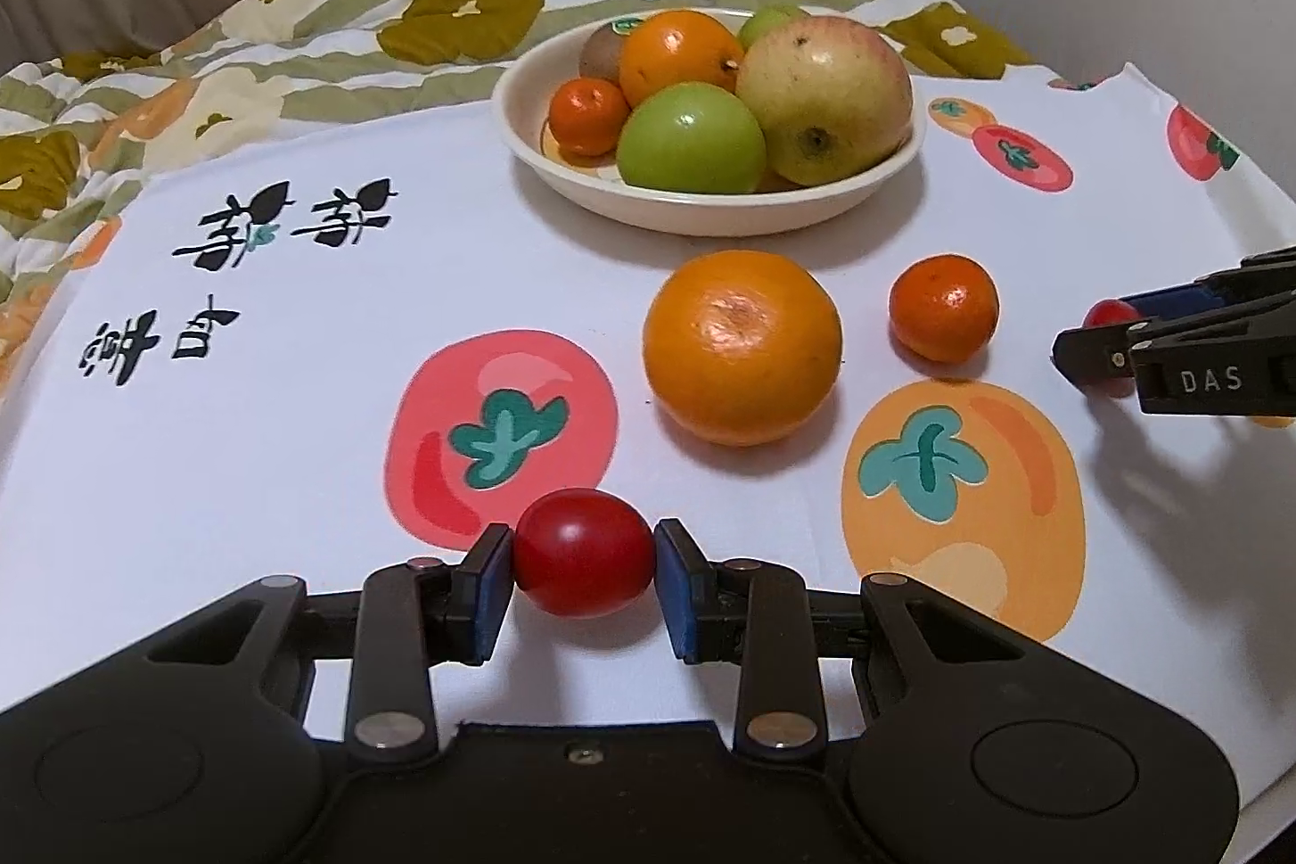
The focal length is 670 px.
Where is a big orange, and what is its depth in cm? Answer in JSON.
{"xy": [743, 347], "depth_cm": 17.1}
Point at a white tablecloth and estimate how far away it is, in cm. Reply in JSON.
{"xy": [311, 412], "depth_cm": 22.4}
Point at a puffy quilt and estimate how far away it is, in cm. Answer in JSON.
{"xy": [454, 28], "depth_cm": 82.1}
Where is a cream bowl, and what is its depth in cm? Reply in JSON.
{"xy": [783, 202], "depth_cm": 21.4}
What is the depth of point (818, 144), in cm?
22.6
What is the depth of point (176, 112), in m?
0.812
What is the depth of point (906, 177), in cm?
27.4
